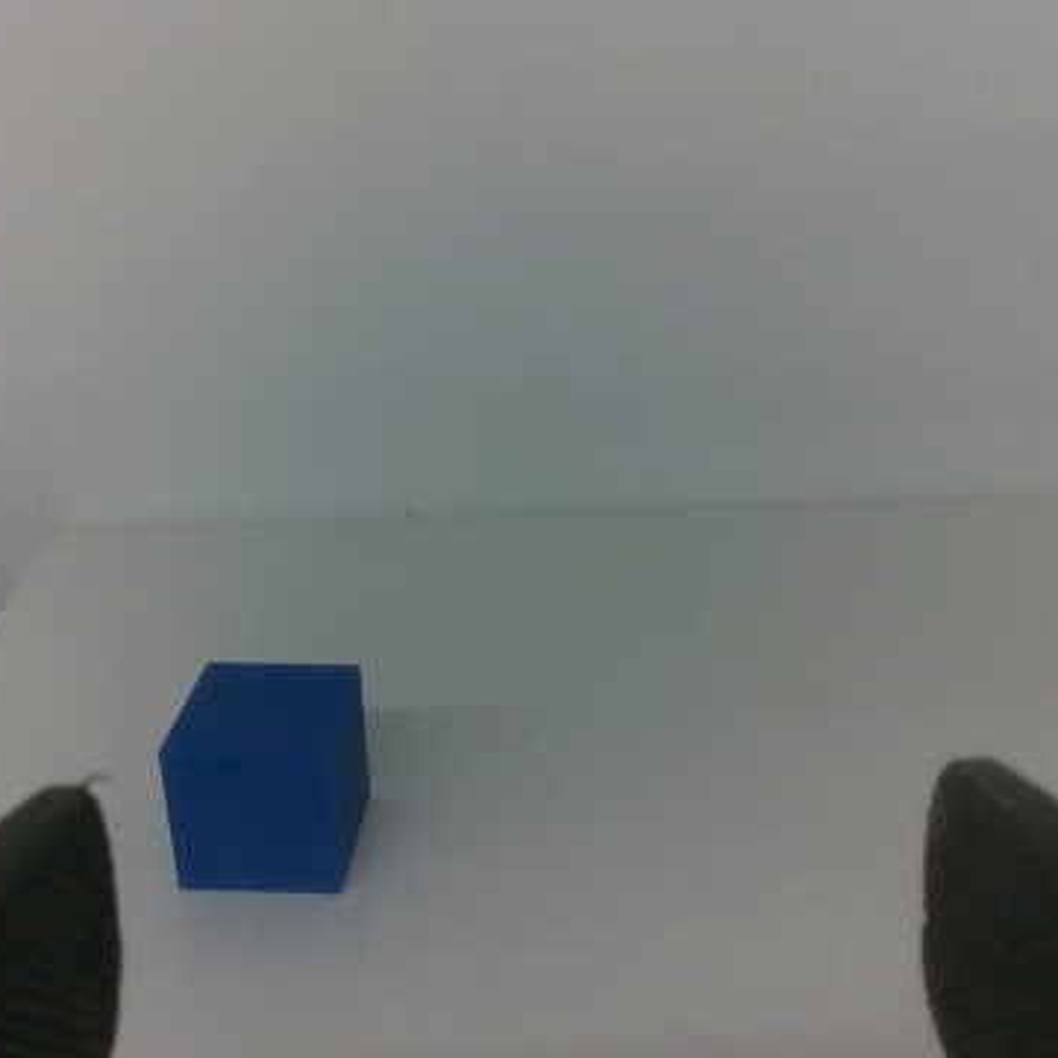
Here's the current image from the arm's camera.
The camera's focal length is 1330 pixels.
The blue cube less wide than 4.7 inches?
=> yes
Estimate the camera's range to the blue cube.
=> 15.1 inches
